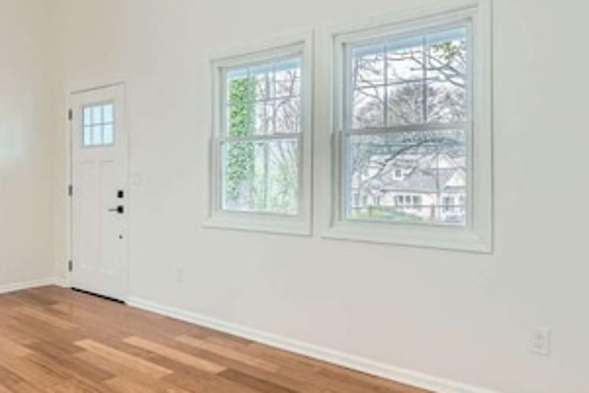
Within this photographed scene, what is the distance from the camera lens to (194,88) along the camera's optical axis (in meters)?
4.12

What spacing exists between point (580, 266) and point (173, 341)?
8.25ft

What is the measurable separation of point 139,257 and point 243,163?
1.38 metres

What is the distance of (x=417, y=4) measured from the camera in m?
3.06

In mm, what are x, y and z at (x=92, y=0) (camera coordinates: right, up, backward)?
(-1972, 1907, -4876)

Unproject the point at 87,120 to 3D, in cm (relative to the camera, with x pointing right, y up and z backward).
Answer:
(-209, 77, -507)

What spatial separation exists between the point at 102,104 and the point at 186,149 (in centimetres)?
129

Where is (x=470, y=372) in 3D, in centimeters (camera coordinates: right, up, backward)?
(90, -92, -300)

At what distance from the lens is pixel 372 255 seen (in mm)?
3286

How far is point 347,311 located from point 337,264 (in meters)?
0.29

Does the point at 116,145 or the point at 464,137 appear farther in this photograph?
the point at 116,145

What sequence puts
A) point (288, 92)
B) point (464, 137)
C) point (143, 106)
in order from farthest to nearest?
point (143, 106)
point (288, 92)
point (464, 137)

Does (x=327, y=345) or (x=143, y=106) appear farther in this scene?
(x=143, y=106)

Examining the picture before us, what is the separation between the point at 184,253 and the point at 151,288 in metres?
0.53

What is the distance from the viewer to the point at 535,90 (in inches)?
109

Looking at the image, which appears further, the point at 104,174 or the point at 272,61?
the point at 104,174

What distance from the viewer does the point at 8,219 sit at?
506cm

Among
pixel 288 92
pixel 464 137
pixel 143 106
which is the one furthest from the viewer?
pixel 143 106

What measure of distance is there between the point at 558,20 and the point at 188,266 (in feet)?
9.74

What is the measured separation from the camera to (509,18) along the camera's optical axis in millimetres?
2818

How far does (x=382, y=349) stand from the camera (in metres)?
3.27

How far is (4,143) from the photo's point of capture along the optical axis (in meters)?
5.00

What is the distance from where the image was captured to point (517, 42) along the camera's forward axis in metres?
2.81
